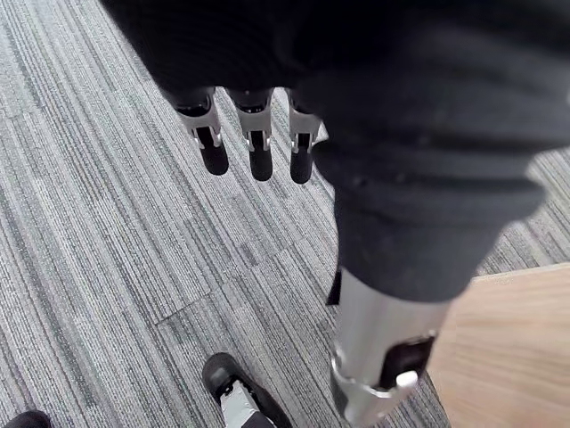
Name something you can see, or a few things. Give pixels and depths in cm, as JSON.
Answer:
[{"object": "carpet", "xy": [134, 224], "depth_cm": 48.7}]

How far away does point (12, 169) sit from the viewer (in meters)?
0.47

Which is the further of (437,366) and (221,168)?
(437,366)

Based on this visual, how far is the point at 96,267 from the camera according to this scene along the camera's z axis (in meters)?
0.45

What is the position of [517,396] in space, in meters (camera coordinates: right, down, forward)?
(0.260, 0.203, 0.313)

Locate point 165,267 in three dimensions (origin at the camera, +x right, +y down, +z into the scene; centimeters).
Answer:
(-22.6, 8.0, 47.7)

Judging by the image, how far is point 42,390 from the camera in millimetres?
392

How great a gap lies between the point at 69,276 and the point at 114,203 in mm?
138

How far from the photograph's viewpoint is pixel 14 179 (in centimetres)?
46.4

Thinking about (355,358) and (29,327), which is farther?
(29,327)

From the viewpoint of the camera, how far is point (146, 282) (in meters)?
0.46

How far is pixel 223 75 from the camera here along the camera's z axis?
0.06 meters

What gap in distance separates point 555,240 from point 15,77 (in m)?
1.29

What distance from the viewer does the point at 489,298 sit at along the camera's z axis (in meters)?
0.31

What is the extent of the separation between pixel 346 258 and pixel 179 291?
0.48 meters

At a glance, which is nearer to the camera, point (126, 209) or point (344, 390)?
point (344, 390)

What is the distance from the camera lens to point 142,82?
57.4 centimetres

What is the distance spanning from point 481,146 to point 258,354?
502 millimetres
